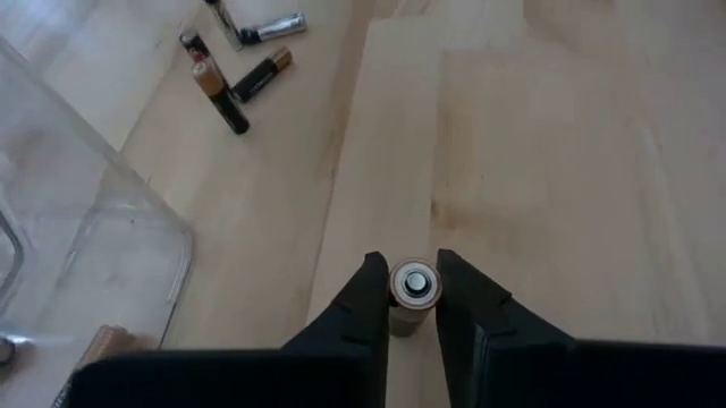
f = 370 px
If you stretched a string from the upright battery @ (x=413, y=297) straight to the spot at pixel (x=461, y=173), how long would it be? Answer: 9.1 centimetres.
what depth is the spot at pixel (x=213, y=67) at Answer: 17.5 centimetres.
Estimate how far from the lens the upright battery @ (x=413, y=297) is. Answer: 8.8 centimetres.
